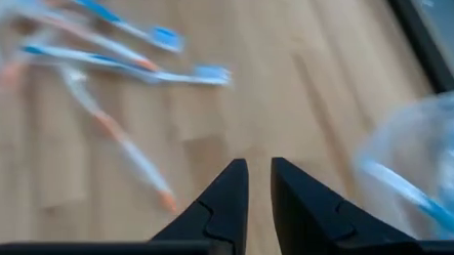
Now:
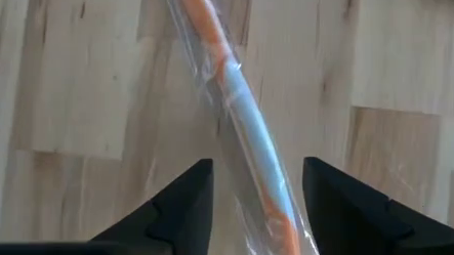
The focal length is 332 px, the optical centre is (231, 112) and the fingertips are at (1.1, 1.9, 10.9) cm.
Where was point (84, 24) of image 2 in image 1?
[55, 145]
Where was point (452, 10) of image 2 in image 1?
[212, 91]
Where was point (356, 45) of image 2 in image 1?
[176, 117]
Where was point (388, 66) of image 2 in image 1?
[193, 120]
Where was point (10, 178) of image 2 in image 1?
[36, 225]
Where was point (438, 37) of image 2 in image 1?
[209, 102]
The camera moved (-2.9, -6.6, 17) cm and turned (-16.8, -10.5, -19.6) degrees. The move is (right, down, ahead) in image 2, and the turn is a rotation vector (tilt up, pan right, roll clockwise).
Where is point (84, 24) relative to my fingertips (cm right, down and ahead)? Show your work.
In image 1: (55, 145)
Lens distortion: small
With the camera's turn undone = (55, 145) rotated by (16.8, 10.5, 19.6) degrees = (137, 0)
Shift in x = 137 - 84 = 53 px
Pixels from centre = 137 - 231 = -94 px
Depth = (focal length * move right - pixels from centre * move ahead) / shift = (332 * (-2.9) - (-94) * 17) / 53 = (-962.8 - (-1598)) / 53 = 635.2 / 53 = 12.0 cm
Right of the camera = (x - centre x) * depth / focal length = (84 - 231) * 12.0 / 332 = -5.3 cm
Down from the camera = (y - centre y) * depth / focal length = (24 - 112) * 12.0 / 332 = -3.2 cm
Offset = (right, down, depth) - fingertips = (-5.3, -3.2, 12.0) - (1.1, 1.9, 10.9) = (-6.4, -5.1, 1.1) cm
Between the fingers? no
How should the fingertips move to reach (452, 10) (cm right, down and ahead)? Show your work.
In image 1: (212, 91)
Lens distortion: small
With the camera's turn undone = (212, 91) rotated by (16.8, 10.5, 19.6) degrees = (299, -5)
Shift in x = 299 - 452 = -153 px
Pixels from centre = 299 - 231 = 68 px
Depth = (focal length * move right - pixels from centre * move ahead) / shift = (332 * (-2.9) - 68 * 17) / (-153) = (-962.8 - 1156) / (-153) = -2118.8 / (-153) = 13.8 cm
Right of the camera = (x - centre x) * depth / focal length = (452 - 231) * 13.8 / 332 = 9.2 cm
Down from the camera = (y - centre y) * depth / focal length = (10 - 112) * 13.8 / 332 = -4.2 cm
Offset = (right, down, depth) - fingertips = (9.2, -4.2, 13.8) - (1.1, 1.9, 10.9) = (8.1, -6.1, 2.9) cm
Between the fingers? no
